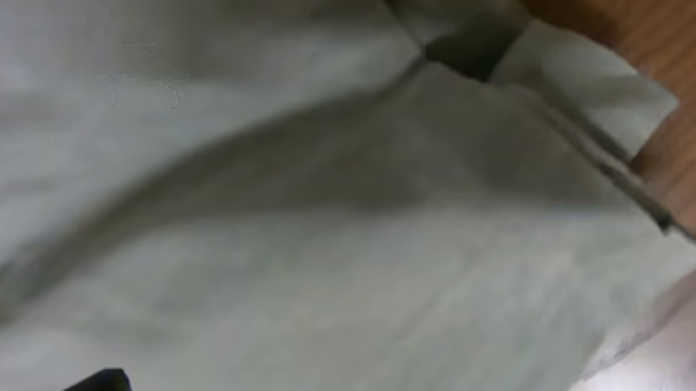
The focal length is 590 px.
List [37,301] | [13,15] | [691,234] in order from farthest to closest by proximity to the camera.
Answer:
[37,301] > [13,15] > [691,234]

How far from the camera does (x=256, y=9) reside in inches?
7.36

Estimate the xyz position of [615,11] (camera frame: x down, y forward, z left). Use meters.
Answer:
(-0.055, 0.167, -0.080)

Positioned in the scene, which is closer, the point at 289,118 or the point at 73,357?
the point at 289,118

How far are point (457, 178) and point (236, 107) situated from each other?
7.4cm

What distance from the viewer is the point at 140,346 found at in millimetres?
219

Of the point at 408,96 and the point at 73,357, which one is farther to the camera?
the point at 73,357

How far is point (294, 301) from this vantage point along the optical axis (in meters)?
0.202

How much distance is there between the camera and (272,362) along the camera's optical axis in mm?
211

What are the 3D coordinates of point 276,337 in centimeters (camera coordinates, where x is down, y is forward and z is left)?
(4.9, 20.8, 2.4)

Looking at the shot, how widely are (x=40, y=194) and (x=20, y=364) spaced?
6.6cm

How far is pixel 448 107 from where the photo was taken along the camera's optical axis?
0.578ft

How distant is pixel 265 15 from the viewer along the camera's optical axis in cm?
18.7

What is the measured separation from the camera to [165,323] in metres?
0.215

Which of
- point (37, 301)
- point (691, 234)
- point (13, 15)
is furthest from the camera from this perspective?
point (37, 301)

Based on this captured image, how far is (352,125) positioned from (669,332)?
0.412ft

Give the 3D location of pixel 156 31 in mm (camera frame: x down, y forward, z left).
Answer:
(-52, 194, 59)

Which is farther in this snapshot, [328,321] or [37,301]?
[37,301]

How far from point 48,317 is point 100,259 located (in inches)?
1.24

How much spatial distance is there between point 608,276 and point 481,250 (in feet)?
0.131

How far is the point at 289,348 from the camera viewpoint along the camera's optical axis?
208 millimetres

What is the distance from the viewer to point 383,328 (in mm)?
198

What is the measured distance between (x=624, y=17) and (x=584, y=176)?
50 mm
